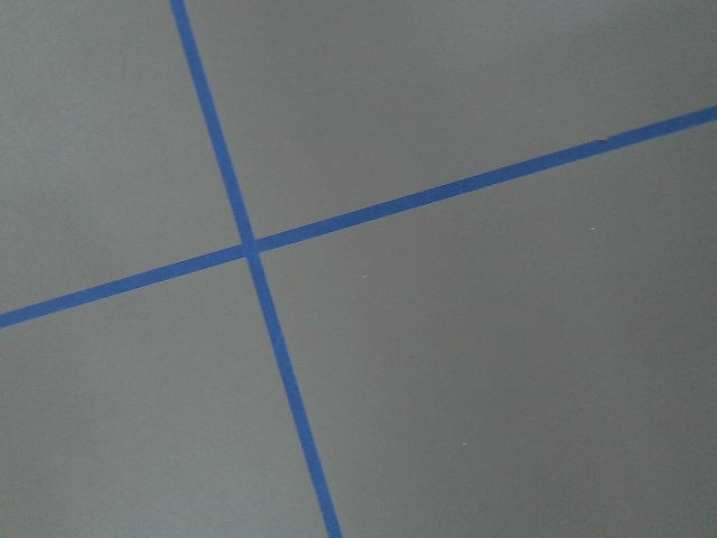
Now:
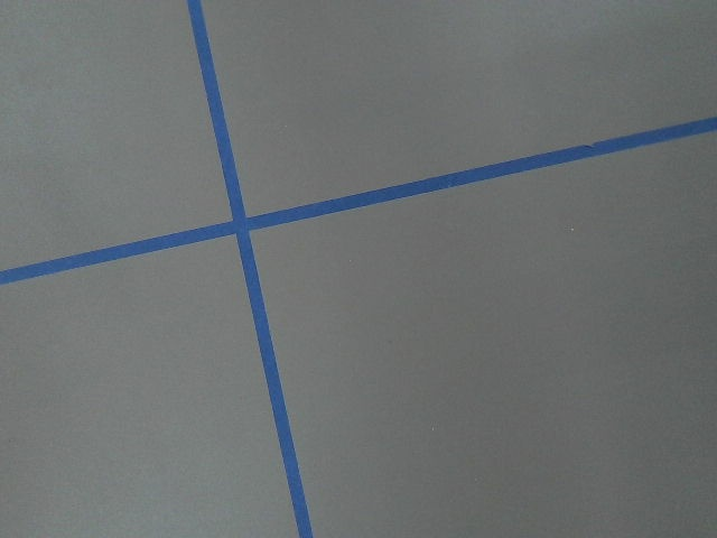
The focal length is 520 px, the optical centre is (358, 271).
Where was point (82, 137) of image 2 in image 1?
[82, 169]
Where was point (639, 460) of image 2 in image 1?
[675, 460]
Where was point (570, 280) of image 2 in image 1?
[593, 281]
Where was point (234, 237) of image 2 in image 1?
[244, 260]
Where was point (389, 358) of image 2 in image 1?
[411, 373]
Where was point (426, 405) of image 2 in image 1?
[452, 418]
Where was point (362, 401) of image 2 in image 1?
[387, 419]
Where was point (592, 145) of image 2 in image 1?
[607, 138]
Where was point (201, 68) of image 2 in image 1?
[197, 90]
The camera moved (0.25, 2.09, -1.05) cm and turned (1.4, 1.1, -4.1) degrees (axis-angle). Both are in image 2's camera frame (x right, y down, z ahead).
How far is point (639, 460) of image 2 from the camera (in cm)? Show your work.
Same point in image 1: (675, 460)
Lens distortion: small
Corrected for the turn = (675, 460) rotated by (-1.4, -1.1, 4.1) degrees = (650, 494)
Shift in y = 494 - 460 = 34 px
Pixels from centre = 494 - 271 = 223 px
Depth = (focal length · move down - pixels from centre · move ahead) / shift = (520 · 2.09 - 223 · (-1.05)) / 34 = (1086.8 - (-234.15)) / 34 = 1320.95 / 34 = 38.9 cm
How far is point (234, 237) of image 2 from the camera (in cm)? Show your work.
Same point in image 1: (244, 260)
Lens distortion: small
Corrected for the turn = (244, 260) rotated by (-1.4, -1.1, 4.1) degrees = (234, 264)
Shift in y = 264 - 237 = 27 px
Pixels from centre = 264 - 271 = -7 px
Depth = (focal length · move down - pixels from centre · move ahead) / shift = (520 · 2.09 - (-7) · (-1.05)) / 27 = (1086.8 - 7.35) / 27 = 1079.45 / 27 = 40.0 cm
